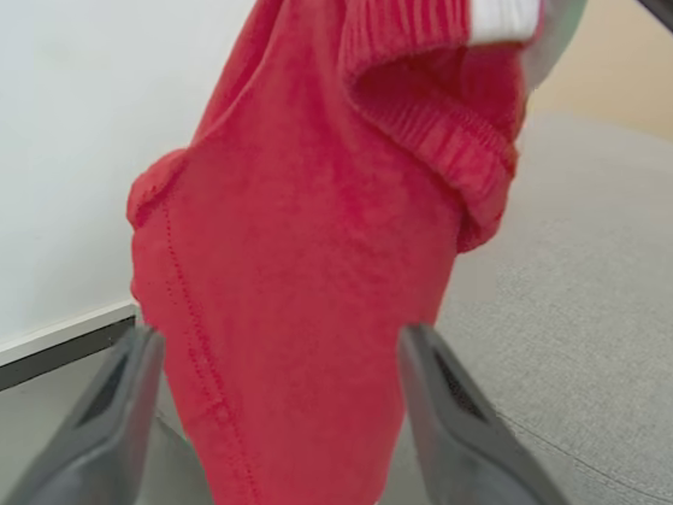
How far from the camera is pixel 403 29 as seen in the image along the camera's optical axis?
0.13 m

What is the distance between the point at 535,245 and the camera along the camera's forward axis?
0.58m

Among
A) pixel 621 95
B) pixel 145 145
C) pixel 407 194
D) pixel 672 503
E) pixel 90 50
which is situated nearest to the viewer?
pixel 407 194

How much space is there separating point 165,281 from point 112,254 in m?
0.66

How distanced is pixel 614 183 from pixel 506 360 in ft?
1.35

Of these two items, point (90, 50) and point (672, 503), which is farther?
point (90, 50)

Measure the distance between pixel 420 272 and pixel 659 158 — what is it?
33.89 inches

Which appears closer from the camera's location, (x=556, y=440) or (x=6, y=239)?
(x=556, y=440)

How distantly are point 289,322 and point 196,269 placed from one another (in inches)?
1.50

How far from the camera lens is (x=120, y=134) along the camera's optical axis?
74.9 cm

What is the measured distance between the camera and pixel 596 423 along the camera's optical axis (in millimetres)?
411

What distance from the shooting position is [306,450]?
0.643ft

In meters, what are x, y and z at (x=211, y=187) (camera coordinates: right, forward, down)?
(-0.040, 0.186, -0.021)

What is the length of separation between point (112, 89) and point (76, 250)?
21.5 cm

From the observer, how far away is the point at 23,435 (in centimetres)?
68.8

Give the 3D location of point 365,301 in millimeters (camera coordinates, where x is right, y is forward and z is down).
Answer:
(8, 176, 15)

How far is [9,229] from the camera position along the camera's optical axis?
67.1cm

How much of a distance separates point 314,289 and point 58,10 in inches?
23.68

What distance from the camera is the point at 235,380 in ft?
0.65

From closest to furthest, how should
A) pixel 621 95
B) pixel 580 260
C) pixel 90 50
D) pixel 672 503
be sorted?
1. pixel 672 503
2. pixel 580 260
3. pixel 90 50
4. pixel 621 95

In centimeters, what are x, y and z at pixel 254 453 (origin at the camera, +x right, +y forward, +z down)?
(-2.9, 20.2, 7.2)

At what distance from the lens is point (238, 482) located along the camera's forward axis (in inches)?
8.16

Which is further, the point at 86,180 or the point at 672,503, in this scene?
the point at 86,180
